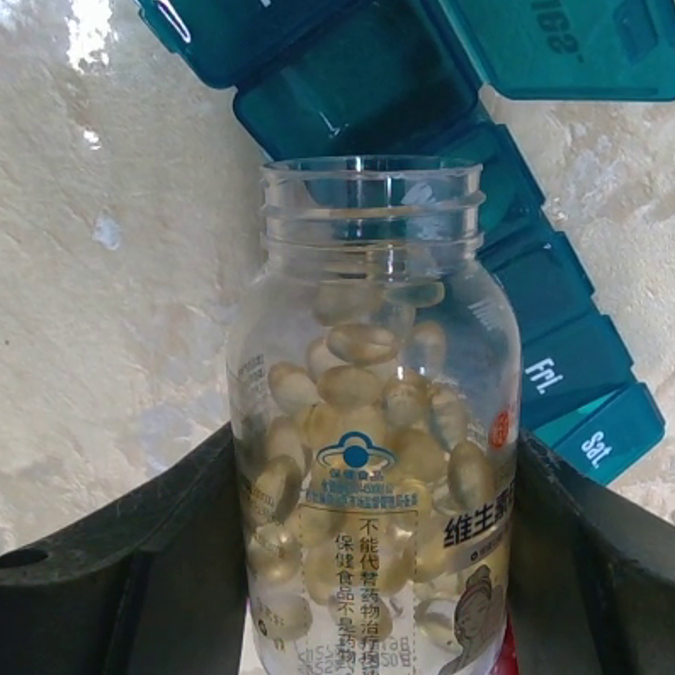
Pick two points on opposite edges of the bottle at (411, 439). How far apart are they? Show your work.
Actual size ≈ 4.6 cm
Edge pixels: (235, 439), (516, 439)
Size in the image = 516 − 235 = 281 px
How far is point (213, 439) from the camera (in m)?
0.124
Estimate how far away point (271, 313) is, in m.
0.099
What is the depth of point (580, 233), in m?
0.169
